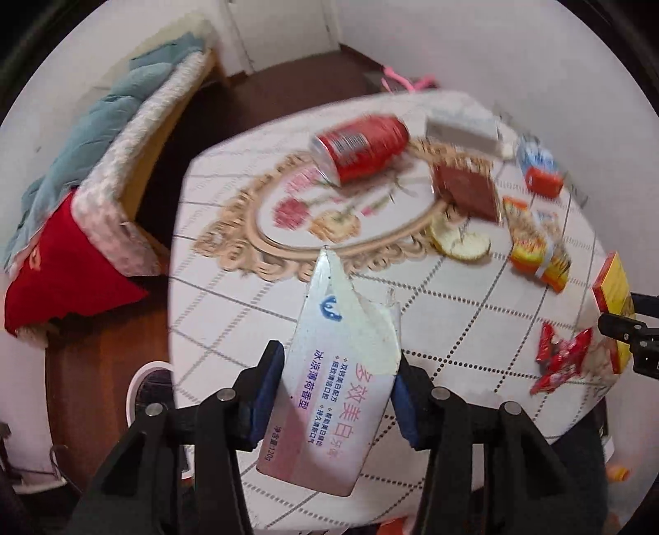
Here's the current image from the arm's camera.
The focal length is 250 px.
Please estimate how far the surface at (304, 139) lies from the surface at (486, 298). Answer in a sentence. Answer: The real-world distance between the surface at (304, 139) and the surface at (486, 298) is approximately 32.7 cm.
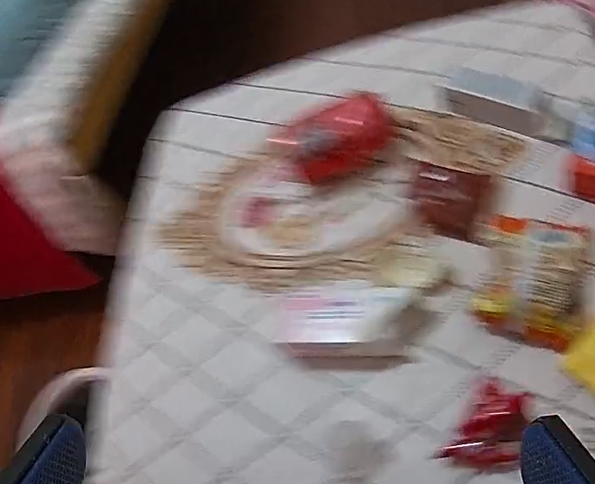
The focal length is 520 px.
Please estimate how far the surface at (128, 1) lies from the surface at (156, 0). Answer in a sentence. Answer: The real-world distance between the surface at (128, 1) and the surface at (156, 0) is approximately 17.5 cm.
